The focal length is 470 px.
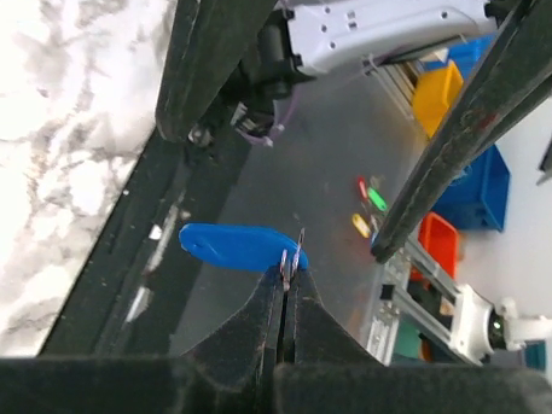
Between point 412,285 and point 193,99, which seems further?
point 412,285

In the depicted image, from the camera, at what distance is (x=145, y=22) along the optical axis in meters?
0.545

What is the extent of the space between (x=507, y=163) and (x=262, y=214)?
7.670ft

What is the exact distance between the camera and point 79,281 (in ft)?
1.531

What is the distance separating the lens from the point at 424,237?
6.810 feet

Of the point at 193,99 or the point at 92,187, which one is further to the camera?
the point at 92,187

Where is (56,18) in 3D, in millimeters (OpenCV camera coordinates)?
(-211, -181, 472)

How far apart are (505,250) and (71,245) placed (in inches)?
91.10

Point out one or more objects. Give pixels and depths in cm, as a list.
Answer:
- keys (237, 246): 15.0 cm

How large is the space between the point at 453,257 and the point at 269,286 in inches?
86.60

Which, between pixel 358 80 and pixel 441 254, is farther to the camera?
pixel 441 254

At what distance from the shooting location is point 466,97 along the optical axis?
3.76 inches

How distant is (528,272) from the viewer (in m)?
2.190

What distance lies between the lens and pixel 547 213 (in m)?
2.271

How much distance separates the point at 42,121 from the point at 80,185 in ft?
0.219

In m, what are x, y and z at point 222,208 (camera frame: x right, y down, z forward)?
(-0.066, 0.002, 0.602)

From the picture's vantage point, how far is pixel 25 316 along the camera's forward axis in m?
0.430

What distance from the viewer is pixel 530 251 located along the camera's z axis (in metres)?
2.232
